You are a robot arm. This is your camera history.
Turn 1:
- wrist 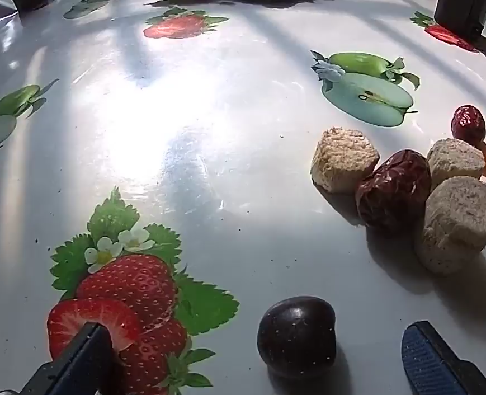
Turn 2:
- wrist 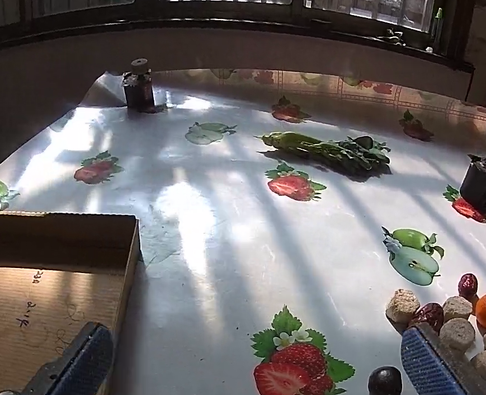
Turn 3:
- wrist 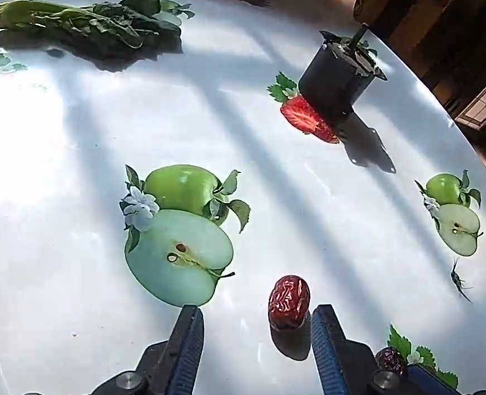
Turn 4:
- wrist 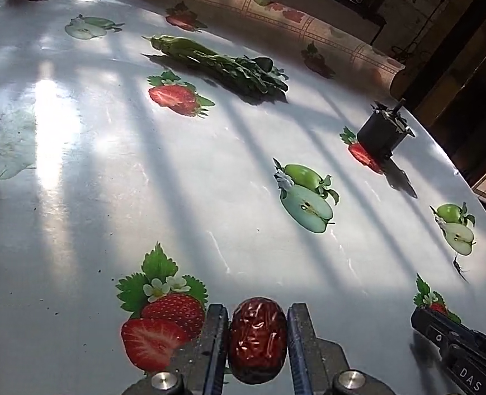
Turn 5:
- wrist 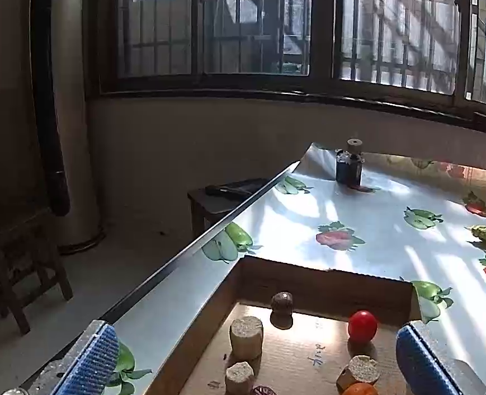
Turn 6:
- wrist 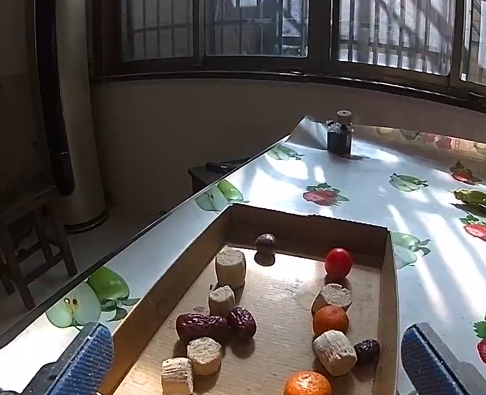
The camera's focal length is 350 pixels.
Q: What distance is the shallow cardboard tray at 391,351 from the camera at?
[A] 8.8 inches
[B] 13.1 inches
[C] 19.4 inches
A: A
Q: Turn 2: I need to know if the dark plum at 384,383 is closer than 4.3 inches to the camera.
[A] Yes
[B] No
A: B
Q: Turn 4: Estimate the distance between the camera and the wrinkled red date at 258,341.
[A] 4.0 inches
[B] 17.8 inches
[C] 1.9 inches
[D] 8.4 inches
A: A
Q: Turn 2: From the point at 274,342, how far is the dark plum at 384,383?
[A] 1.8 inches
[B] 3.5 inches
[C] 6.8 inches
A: B
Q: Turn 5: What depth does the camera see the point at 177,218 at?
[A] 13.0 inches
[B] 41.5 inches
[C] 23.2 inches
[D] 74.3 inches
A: D
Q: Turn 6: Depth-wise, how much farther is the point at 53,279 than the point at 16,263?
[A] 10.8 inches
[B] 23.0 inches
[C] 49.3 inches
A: A
